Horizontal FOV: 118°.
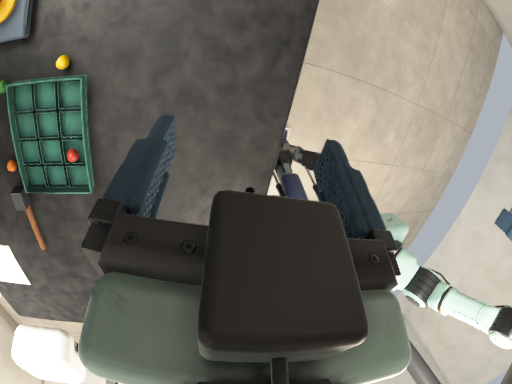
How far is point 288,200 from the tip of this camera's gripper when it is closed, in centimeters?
10.3

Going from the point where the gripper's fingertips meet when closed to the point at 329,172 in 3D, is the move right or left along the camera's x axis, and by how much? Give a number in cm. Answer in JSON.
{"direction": "right", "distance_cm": 4.8}

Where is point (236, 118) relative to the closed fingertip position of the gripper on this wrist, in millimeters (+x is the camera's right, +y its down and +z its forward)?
(-32, -107, 293)

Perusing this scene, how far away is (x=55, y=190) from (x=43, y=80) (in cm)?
21.6

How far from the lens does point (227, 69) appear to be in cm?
39.0

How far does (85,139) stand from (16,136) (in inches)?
6.16

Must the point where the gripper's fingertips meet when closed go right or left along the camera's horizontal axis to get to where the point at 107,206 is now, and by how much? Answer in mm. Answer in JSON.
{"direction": "left", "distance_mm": 51}

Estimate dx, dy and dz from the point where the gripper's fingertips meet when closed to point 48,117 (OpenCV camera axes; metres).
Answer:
(-0.364, -0.102, 0.162)

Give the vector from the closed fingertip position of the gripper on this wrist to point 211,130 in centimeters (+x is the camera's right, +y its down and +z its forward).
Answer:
(-7.9, -8.4, 29.2)

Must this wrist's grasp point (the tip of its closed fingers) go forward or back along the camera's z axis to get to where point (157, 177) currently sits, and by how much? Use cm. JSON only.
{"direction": "back", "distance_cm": 3.8}

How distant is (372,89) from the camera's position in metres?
1.38

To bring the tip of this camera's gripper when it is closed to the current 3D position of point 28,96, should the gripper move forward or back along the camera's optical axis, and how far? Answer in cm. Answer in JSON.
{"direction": "forward", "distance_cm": 12.5}

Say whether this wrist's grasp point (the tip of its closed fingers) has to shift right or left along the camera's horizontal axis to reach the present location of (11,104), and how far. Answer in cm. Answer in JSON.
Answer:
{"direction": "left", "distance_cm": 42.2}

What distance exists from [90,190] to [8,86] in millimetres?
257

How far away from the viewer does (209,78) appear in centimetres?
39.0

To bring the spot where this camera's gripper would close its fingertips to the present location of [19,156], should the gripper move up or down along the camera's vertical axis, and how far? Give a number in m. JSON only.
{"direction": "up", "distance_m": 0.037}

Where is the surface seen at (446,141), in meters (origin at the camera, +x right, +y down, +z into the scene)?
(1.918, -0.508, 1.946)

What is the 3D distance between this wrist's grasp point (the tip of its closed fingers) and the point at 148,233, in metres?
0.10

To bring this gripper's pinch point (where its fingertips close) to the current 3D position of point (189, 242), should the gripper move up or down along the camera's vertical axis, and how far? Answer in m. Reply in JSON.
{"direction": "down", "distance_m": 0.045}

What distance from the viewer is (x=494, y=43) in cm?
140.7
